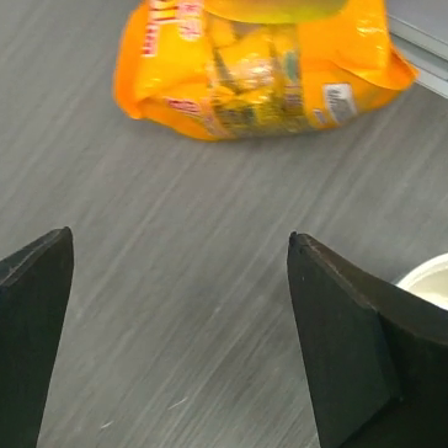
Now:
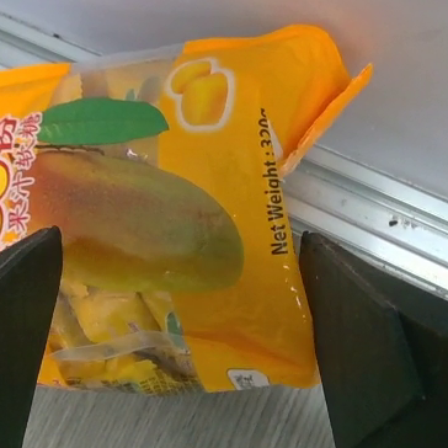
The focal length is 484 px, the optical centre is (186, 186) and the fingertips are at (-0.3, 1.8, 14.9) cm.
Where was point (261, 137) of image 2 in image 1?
out of view
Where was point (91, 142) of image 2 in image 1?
out of view
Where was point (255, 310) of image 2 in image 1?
[351, 31]
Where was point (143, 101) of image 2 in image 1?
out of view
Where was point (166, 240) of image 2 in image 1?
out of view
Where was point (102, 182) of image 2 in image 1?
out of view
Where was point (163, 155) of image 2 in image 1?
out of view
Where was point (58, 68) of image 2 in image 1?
out of view
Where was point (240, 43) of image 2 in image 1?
out of view
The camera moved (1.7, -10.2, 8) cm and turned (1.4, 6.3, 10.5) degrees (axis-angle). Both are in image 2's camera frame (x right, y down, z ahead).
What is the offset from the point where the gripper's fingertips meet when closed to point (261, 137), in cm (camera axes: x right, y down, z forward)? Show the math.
In image 1: out of view, so can't triangulate
Depth ≈ 14.3 cm
Right of the camera = (x - centre x) × depth / focal length = (261 - 186) × 14.3 / 484 = 2.2 cm
Down from the camera = (y - centre y) × depth / focal length = (137 - 186) × 14.3 / 484 = -1.4 cm
From the fingertips = (right, down, depth) - fingertips = (2.2, -1.4, 14.3) - (-0.3, 1.8, 14.9) = (2.5, -3.2, -0.6) cm
Between the fingers? no
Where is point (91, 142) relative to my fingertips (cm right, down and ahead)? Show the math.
In image 1: out of view, so can't triangulate
Depth ≈ 16.3 cm
Right of the camera = (x - centre x) × depth / focal length = (91 - 186) × 16.3 / 484 = -3.2 cm
Down from the camera = (y - centre y) × depth / focal length = (142 - 186) × 16.3 / 484 = -1.5 cm
From the fingertips = (right, down, depth) - fingertips = (-3.2, -1.5, 16.3) - (-0.3, 1.8, 14.9) = (-2.9, -3.3, 1.4) cm
Between the fingers? no
